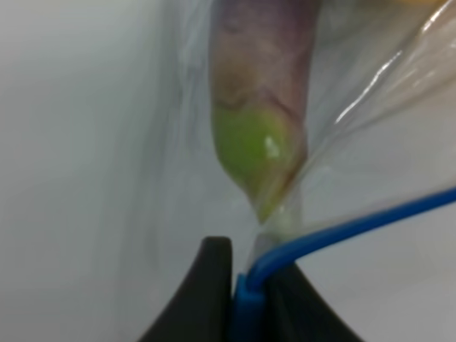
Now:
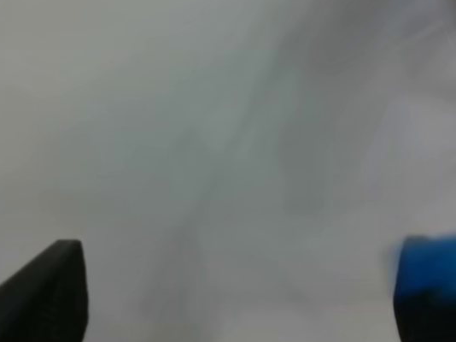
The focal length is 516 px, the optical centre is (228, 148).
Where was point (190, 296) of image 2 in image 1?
out of view
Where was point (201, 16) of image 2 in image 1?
[70, 133]
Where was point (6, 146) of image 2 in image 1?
out of view
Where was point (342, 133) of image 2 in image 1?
[209, 222]
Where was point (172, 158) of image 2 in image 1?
[62, 277]
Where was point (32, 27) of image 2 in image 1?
out of view
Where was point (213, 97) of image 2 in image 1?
[91, 208]
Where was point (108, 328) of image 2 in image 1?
out of view
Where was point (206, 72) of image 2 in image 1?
[81, 186]
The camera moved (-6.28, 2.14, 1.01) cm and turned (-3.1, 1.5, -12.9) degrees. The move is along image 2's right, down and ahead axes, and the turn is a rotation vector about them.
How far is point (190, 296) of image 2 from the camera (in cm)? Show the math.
Match in image 1: out of view, so can't triangulate
Depth by eye: about 19.8 cm
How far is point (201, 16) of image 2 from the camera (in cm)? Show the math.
Match in image 1: (70, 133)
Lens distortion: small
Corrected for the turn = (70, 133) rotated by (3.1, -1.5, 12.9) degrees = (65, 68)
Disparity in x = 65 - 201 = -136 px
Pixels from centre = 65 - 228 = -163 px
Depth = (focal length * move right - pixels from centre * move ahead) / disparity = (516 * (-6.28) - (-163) * 1.01) / (-136) = (-3240.48 - (-164.63)) / (-136) = -3075.85 / (-136) = 22.6 cm
